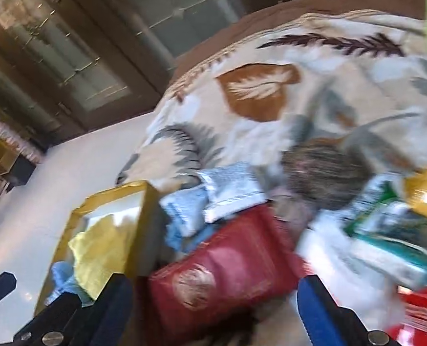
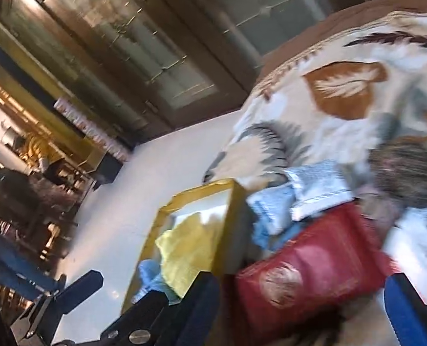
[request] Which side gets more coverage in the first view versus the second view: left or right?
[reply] Right.
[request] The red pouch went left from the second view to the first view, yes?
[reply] Yes.
